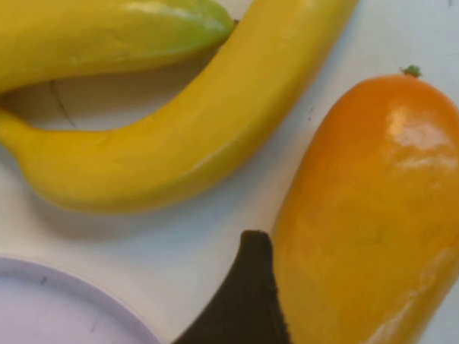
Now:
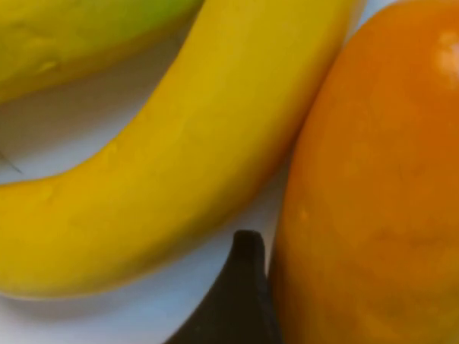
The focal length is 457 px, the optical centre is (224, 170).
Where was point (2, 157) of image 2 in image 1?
[65, 114]
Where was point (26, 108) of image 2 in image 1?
[89, 80]
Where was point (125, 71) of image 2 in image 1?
[164, 69]
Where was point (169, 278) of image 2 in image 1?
[162, 221]
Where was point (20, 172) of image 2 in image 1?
[74, 126]
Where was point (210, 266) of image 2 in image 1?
[193, 217]
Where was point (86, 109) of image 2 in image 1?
[131, 89]
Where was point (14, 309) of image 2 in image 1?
[44, 222]
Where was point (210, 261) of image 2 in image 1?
[193, 214]
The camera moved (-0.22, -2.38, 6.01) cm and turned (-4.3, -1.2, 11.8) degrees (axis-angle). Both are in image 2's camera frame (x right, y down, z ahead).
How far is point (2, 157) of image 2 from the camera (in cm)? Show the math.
In image 1: (65, 114)
Lens distortion: small
Without the rotation = (65, 114) rotated by (4.3, 1.2, -11.8) degrees = (63, 113)
Shift in x = 63 - 2 = 61 px
Pixels from centre = 63 - 224 = -161 px
Depth = (focal length · move right - pixels from centre · move ahead) / shift = (457 · (-0.22) - (-161) · 6.01) / 61 = (-100.54 - (-967.61)) / 61 = 867.07 / 61 = 14.2 cm
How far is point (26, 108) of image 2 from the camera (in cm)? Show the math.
In image 1: (89, 80)
Lens distortion: small
Without the rotation = (89, 80) rotated by (4.3, 1.2, -11.8) degrees = (78, 74)
Shift in x = 78 - 26 = 52 px
Pixels from centre = 78 - 224 = -146 px
Depth = (focal length · move right - pixels from centre · move ahead) / shift = (457 · (-0.22) - (-146) · 6.01) / 52 = (-100.54 - (-877.46)) / 52 = 776.92 / 52 = 14.9 cm
